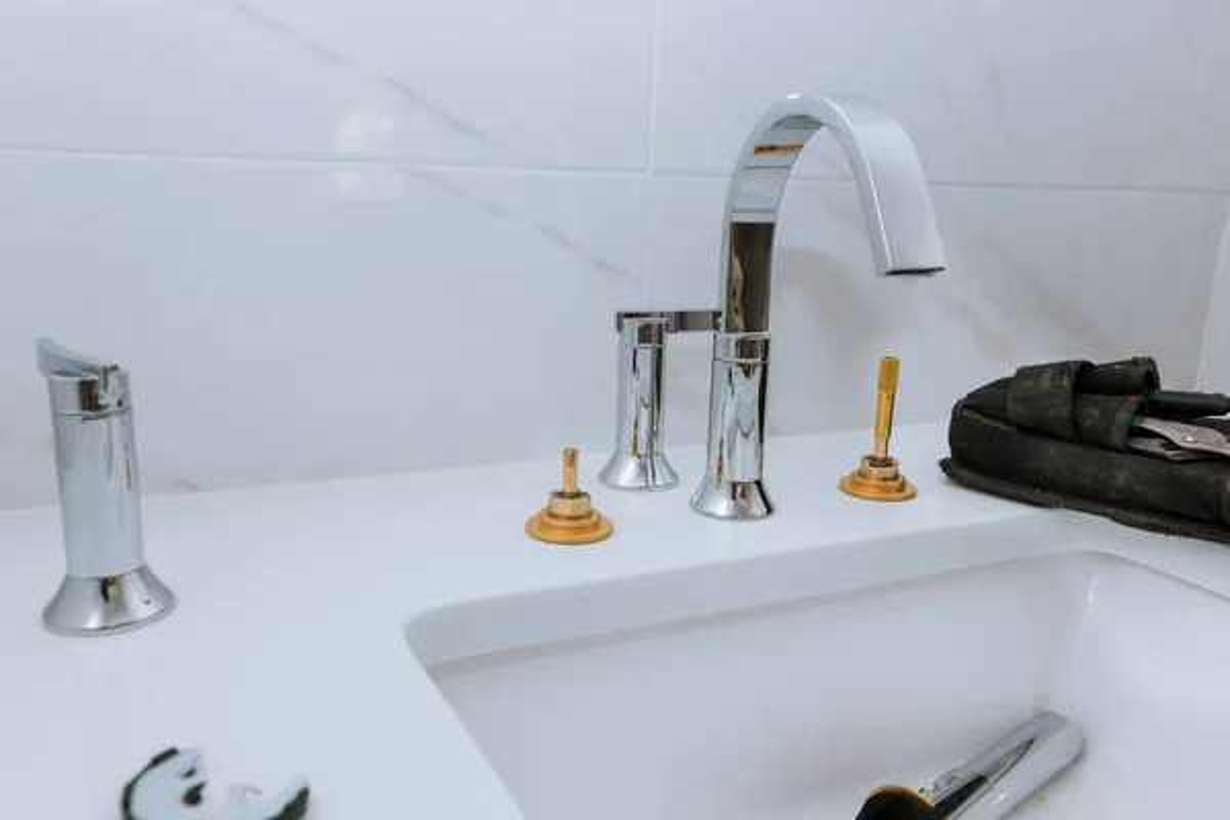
Which one's nearer, the brass fitting located at (880, 462) or the faucet base located at (107, 603)?

the faucet base

How far from the faucet base located at (107, 603) is the brass fitting located at (880, 462)? Round it.

I get 42 centimetres.

The brass fitting located at (880, 462): how long? Round it.

Looks like 8 centimetres.

Figure out the length of the faucet base located at (107, 603). Round it.

Estimated 6 centimetres.

